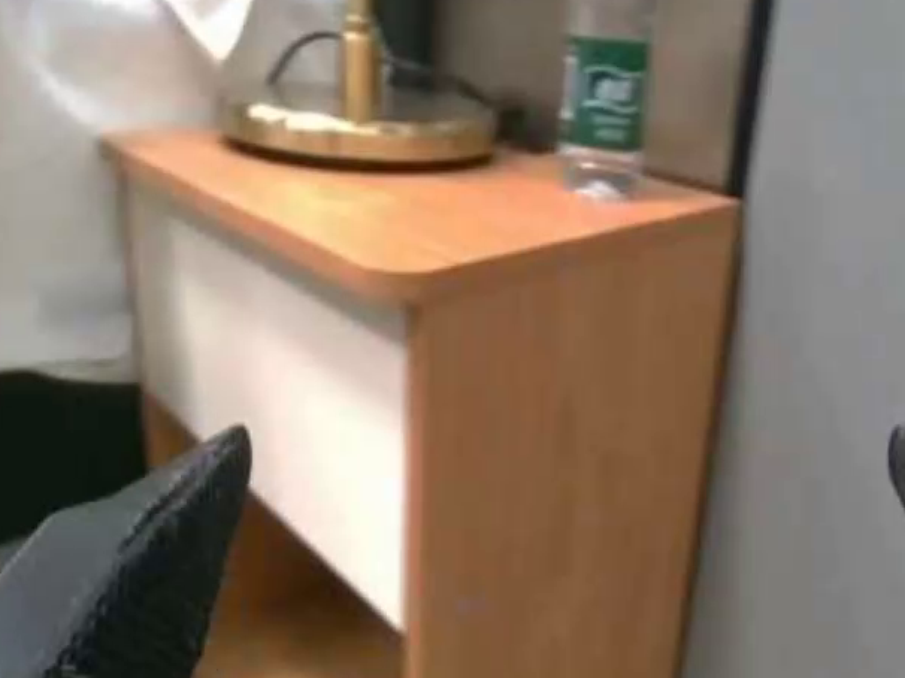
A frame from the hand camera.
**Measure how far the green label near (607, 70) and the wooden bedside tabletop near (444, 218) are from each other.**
It comes to 6.1 in.

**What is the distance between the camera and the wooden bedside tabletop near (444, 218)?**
Looks like 17.0 in.

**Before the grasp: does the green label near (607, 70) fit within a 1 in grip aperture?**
nope

